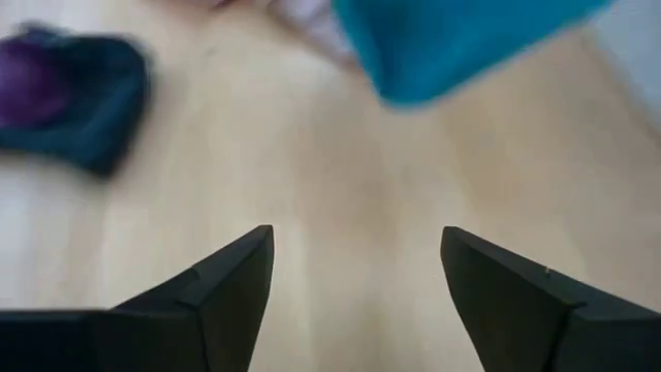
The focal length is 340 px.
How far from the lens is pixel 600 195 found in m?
0.195

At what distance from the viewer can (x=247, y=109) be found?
198 millimetres

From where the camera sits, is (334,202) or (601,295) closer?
(601,295)

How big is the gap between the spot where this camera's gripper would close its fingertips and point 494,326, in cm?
4.4

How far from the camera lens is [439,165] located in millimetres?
193

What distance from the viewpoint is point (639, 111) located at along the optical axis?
229 mm

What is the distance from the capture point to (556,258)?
0.571 ft

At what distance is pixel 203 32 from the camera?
0.732 feet

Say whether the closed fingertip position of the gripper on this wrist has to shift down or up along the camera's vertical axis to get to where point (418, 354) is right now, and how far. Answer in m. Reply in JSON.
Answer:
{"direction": "down", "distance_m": 0.055}

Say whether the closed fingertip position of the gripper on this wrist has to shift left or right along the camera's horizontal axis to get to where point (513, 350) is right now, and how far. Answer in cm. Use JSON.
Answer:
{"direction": "right", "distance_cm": 3.0}

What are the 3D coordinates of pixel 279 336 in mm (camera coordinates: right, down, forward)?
(-23, 65, 145)

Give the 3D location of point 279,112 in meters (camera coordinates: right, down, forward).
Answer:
(-0.031, -0.045, 0.199)

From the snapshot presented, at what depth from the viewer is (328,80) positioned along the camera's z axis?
0.705ft

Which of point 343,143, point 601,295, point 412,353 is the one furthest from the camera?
point 343,143

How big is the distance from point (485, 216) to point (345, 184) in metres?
0.079

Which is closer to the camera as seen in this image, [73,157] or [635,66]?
[73,157]

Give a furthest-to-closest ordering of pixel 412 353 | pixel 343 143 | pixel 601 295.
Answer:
pixel 343 143 → pixel 412 353 → pixel 601 295

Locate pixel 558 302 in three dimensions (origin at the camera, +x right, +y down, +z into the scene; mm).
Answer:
(42, 21, 61)

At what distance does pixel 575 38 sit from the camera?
0.258m

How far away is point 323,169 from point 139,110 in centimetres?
10.6

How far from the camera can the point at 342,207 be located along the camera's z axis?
0.575 ft

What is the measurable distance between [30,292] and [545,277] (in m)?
0.193

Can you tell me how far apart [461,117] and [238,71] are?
0.145 meters

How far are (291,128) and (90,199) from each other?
0.109m

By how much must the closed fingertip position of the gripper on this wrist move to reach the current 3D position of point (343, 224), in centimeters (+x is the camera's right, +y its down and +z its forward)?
(-0.4, 0.1, 6.2)

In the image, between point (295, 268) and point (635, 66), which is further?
point (635, 66)

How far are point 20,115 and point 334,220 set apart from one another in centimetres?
15.4
